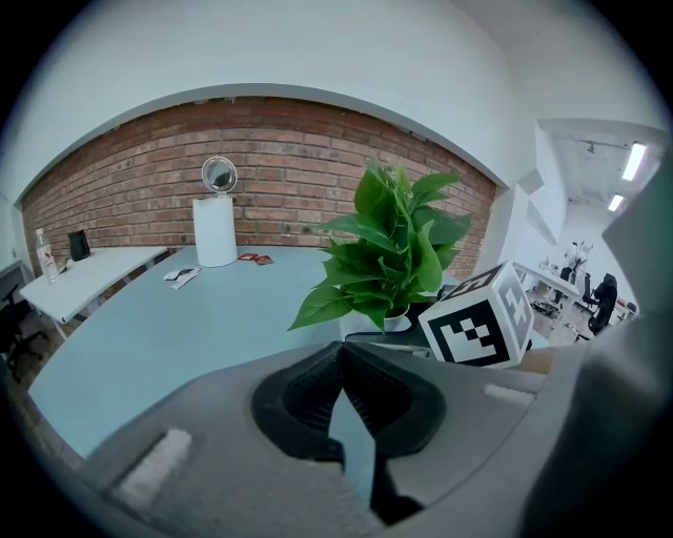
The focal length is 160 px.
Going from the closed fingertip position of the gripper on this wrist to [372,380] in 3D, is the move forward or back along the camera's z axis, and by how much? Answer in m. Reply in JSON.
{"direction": "back", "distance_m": 0.036}

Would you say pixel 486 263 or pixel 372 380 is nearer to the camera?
pixel 372 380

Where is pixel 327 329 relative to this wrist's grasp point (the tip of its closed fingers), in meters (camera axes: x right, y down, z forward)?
(-0.027, 0.061, 0.167)

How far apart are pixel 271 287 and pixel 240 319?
131 mm

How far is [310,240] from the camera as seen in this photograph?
73.7 centimetres

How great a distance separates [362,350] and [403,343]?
10.1 cm

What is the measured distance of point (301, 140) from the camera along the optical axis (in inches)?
21.94

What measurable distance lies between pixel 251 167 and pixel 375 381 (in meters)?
0.776

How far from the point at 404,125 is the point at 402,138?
0.258 ft

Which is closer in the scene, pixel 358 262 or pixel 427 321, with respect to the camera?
pixel 427 321

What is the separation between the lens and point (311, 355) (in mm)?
84

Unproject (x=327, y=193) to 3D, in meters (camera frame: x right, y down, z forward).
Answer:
(-0.046, -0.330, 0.677)

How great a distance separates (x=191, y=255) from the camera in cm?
47.4

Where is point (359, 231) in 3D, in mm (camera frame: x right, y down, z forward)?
(20, -34, 150)

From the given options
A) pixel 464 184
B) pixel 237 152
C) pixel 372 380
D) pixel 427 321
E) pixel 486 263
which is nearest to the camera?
pixel 372 380

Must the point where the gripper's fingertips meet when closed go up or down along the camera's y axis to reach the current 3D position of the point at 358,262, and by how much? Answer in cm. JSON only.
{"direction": "up", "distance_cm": 5.9}

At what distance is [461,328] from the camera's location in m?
0.114

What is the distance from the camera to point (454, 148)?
0.629 meters

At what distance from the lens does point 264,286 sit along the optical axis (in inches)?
15.00

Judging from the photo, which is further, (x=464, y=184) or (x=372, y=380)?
(x=464, y=184)

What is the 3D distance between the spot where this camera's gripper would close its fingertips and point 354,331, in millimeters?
104

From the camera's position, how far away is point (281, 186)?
0.616 metres

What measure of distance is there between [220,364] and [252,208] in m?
0.626

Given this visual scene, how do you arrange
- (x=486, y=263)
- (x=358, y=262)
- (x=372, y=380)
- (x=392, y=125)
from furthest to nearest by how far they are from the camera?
(x=486, y=263), (x=392, y=125), (x=358, y=262), (x=372, y=380)

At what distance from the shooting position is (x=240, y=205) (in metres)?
0.598

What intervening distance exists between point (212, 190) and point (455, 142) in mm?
1124

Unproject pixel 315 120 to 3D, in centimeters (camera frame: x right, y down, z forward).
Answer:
(-9.4, -63.1, 53.3)
